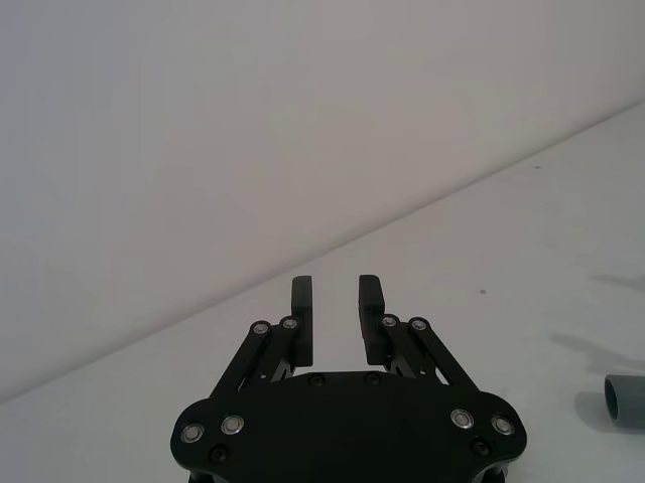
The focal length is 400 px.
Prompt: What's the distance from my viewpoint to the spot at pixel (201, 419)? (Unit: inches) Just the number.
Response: 3.7

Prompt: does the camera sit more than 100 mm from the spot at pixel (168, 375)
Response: Yes

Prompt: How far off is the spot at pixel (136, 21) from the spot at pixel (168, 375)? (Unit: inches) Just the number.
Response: 9.4

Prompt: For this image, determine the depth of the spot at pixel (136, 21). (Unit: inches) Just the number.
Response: 10.0

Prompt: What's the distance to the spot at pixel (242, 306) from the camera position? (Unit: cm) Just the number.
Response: 33.9

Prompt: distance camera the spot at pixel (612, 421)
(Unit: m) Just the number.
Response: 0.221

